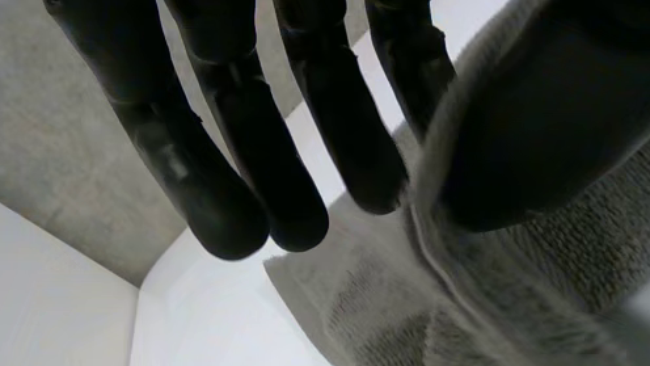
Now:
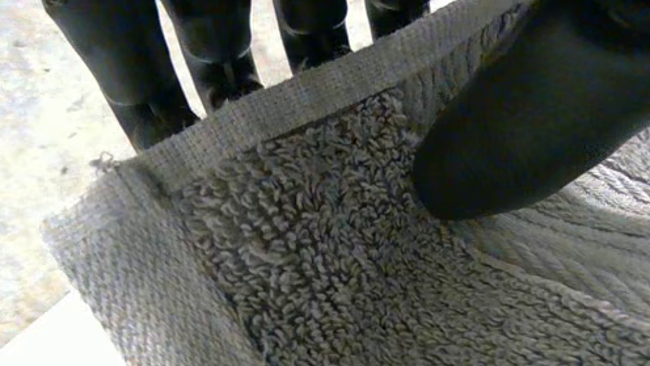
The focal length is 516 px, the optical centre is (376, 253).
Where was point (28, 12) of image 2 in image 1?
out of view
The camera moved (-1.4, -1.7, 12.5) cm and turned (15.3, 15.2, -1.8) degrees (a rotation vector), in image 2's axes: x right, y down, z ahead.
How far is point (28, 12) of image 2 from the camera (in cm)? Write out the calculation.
Same point in image 1: out of view, so can't triangulate
Depth ≈ 48.3 cm
